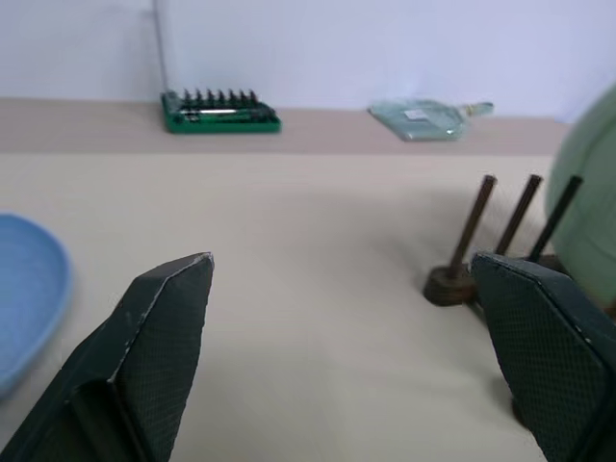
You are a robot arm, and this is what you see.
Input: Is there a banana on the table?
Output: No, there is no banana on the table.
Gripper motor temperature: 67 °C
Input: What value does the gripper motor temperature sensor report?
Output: The gripper motor temperature sensor reports 67 °C.
Input: Find how much deeper pixel [314, 394] is than pixel [167, 398] in this image. Report lengths in inches.
Output: approximately 4.5 inches
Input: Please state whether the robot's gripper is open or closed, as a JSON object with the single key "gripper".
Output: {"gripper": "open"}
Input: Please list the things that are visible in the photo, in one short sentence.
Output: The photo shows a blue round dish, a pale green round dish in a dark rack with upright pegs, a green holder with a row of dark bits, a clear packet, and two dark gripper fingers on a light table.
Input: Pixel [257, 81] closer than pixel [338, 241]?
Output: no
Input: Depth-wise, the blue plate at [24, 299] or pixel [182, 323]: which comes first?
Output: pixel [182, 323]
Input: Which is farther out, pixel [338, 258] or pixel [244, 98]?
Output: pixel [244, 98]
